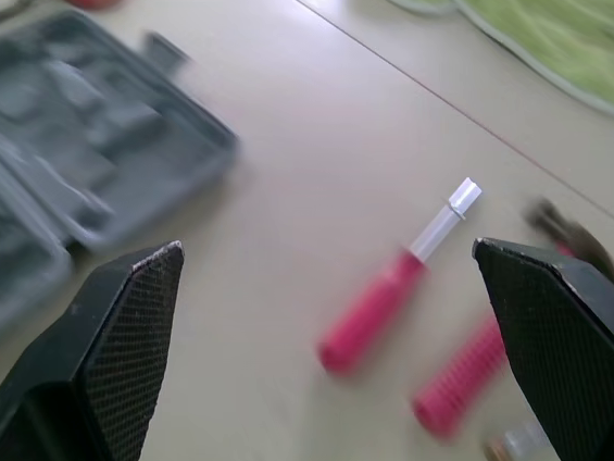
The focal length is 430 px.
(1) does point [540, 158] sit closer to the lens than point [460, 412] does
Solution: No
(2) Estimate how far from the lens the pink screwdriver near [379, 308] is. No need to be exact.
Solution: 239 millimetres
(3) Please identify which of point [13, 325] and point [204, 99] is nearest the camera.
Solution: Point [13, 325]
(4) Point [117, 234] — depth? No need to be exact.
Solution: 236 millimetres
